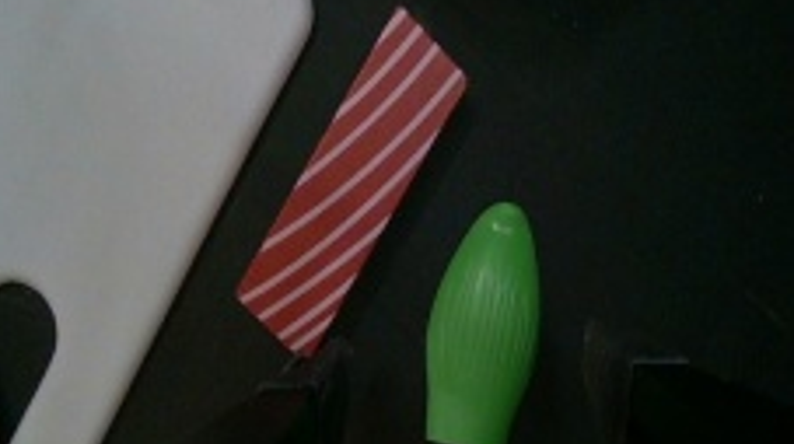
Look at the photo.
Measured from the camera, the black tabletop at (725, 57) is 7 in away.
The red-and-white striped block is roughly 1 in across.
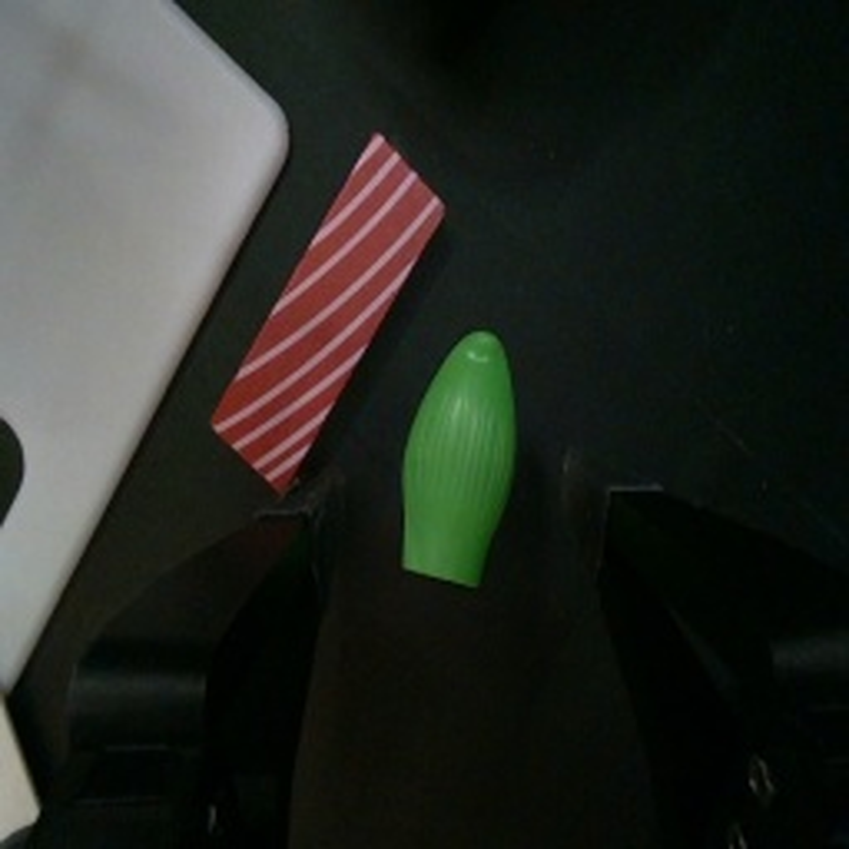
Measured from the camera, the red-and-white striped block is 6 in away.
